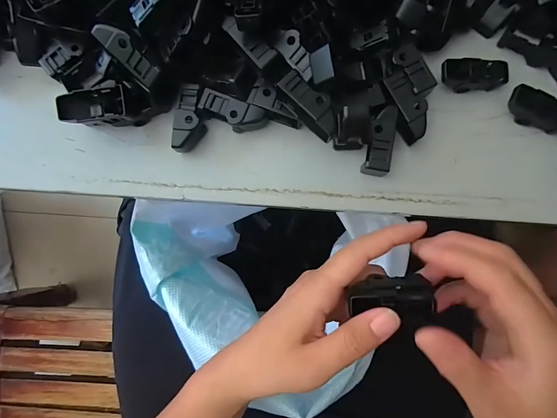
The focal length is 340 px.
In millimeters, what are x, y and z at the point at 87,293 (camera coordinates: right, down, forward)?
(-495, 219, 866)

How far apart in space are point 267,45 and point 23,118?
0.21 meters

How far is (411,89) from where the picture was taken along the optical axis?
23.4 centimetres

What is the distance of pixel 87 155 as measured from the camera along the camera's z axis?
0.864 ft

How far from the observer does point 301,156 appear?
25.5cm

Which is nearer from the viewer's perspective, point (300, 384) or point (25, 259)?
point (300, 384)

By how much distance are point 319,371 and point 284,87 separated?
0.17 metres

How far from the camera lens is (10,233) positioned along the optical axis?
0.84 metres

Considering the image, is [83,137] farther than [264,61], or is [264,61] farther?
[83,137]

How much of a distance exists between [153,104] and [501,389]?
27.4cm

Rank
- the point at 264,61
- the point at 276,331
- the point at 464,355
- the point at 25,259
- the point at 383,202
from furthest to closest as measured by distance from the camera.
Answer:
the point at 25,259 > the point at 383,202 > the point at 264,61 > the point at 276,331 > the point at 464,355

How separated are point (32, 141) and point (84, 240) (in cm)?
67.2

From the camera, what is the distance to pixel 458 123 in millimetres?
252

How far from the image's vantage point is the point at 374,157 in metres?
0.23

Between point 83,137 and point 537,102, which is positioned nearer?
point 537,102

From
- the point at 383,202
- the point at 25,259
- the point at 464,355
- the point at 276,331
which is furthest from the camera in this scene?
the point at 25,259

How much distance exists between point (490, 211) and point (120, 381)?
45.8 centimetres

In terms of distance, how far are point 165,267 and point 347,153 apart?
223 mm

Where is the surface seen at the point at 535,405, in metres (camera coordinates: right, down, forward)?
(0.128, 0.098, 0.167)

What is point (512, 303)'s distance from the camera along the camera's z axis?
0.17 m

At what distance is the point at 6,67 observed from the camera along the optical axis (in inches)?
10.90

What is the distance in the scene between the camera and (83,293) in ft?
2.83

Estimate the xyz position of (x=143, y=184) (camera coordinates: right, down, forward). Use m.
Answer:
(-0.105, -0.019, 0.261)
